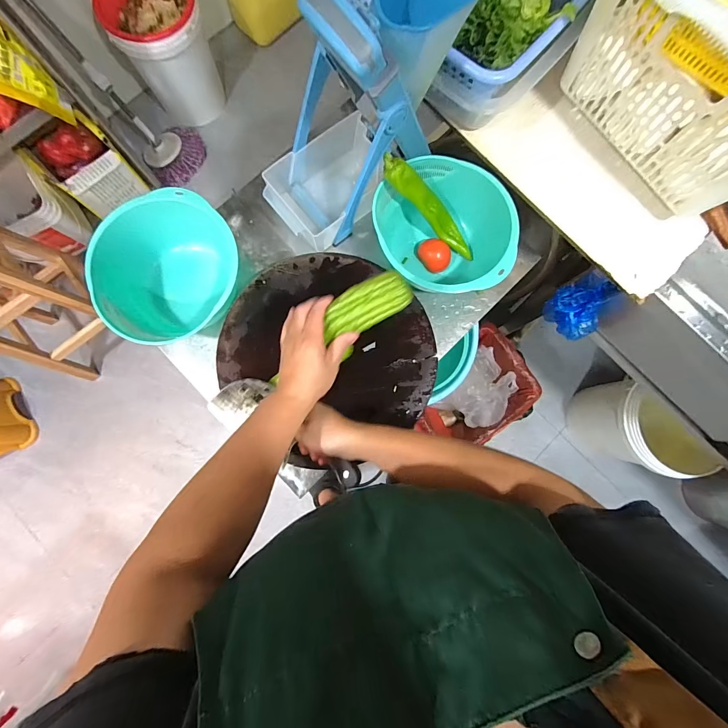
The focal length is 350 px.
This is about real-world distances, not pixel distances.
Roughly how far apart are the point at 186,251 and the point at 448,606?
600 mm

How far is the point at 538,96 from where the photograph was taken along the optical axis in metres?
0.592

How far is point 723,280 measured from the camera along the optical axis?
0.875m

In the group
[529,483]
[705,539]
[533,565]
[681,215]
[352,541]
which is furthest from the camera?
[705,539]

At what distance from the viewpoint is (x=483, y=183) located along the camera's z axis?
549 millimetres

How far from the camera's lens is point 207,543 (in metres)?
0.305

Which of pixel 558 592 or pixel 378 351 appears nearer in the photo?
pixel 558 592

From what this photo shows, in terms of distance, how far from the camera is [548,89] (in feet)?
1.948

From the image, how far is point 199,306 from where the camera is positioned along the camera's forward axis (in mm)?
610

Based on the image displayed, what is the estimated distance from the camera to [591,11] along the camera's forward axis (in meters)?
0.479

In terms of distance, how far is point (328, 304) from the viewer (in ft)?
1.435

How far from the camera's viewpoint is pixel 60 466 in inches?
46.95

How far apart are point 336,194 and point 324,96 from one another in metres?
0.203

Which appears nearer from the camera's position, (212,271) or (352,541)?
(352,541)

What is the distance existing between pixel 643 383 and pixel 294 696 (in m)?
0.985

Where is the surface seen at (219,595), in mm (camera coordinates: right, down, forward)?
(-105, 169, 253)

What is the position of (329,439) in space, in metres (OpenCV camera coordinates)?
(-0.043, 0.095, 0.437)

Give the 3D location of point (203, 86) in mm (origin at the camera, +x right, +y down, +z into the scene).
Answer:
(-595, -1025, 1284)

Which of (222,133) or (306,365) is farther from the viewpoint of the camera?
(222,133)

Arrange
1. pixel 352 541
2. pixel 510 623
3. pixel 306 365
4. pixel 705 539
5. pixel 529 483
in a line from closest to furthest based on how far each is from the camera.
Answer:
pixel 510 623
pixel 352 541
pixel 529 483
pixel 306 365
pixel 705 539

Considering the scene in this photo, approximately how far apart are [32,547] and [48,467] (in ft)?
0.838

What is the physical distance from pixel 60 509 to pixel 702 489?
2.111m

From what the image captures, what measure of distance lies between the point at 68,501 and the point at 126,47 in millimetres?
1458
